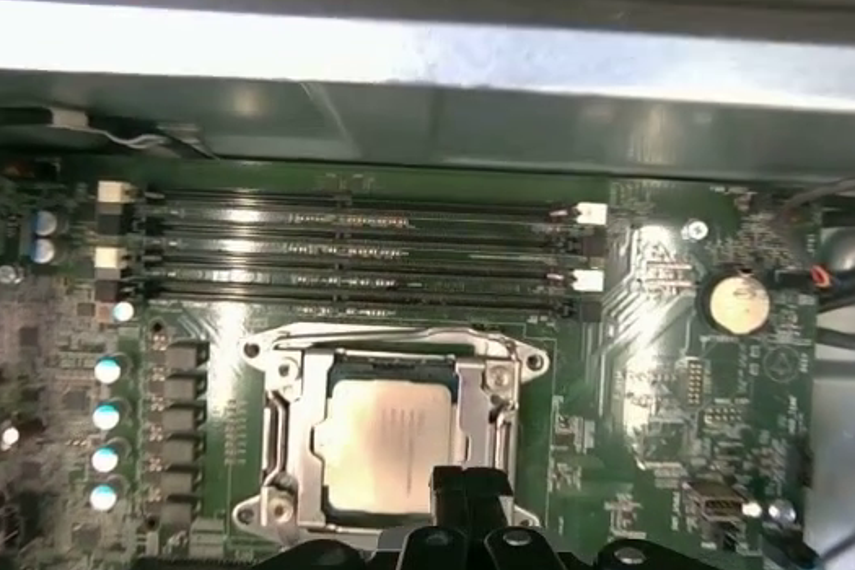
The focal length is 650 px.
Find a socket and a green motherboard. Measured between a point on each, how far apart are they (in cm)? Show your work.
Socket: pixel (284, 396), depth ≈ 21.6 cm
Green motherboard: pixel (673, 386), depth ≈ 22.1 cm
Difference across the image ≈ 13.2 cm
Depth difference = 22.1 − 21.6 = 0.5 cm
Total distance = √(difference across the image² + depth difference²) = √(13.2² + 0.5²) = 13.2 cm
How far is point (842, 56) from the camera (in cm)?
6.7
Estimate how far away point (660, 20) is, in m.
0.07
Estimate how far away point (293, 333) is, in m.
0.22
